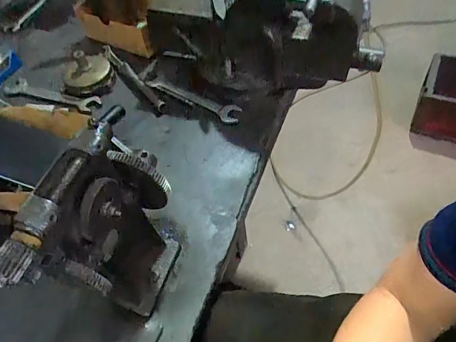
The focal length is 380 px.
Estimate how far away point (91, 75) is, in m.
0.56
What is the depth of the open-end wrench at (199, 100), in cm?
55.9
